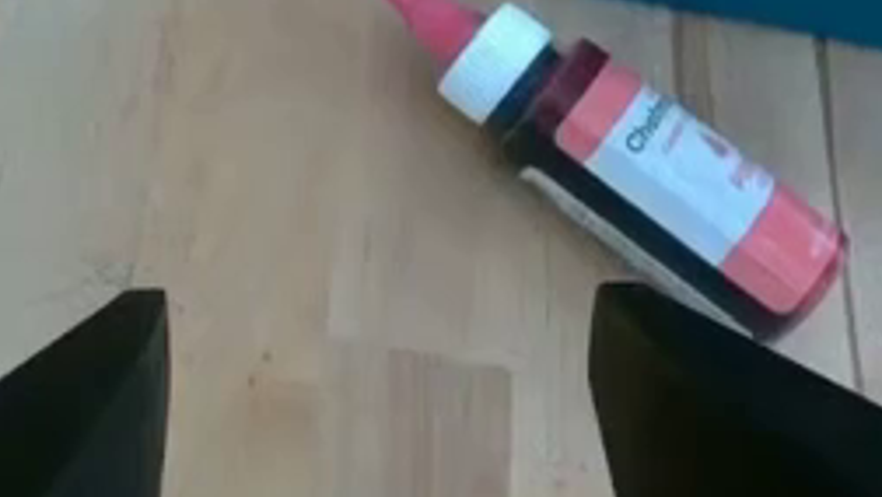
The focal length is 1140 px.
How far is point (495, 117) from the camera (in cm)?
26.2
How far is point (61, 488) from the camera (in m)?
0.070
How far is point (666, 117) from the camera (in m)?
0.255
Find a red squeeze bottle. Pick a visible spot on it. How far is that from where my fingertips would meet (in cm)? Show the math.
Where the fingertips would meet: at (412, 350), depth ≈ 10.9 cm
Red squeeze bottle: at (610, 148), depth ≈ 25.0 cm
Ahead = object depth − fingertip depth = 25.0 − 10.9 = 14.1 cm
Right of the fingertips ≈ 5.7 cm
Down from the fingertips ≈ -2.0 cm
Distance = √(ahead² + right² + down²) = √(14.1² + 5.7² + (-2.0)²) = 15.3 cm
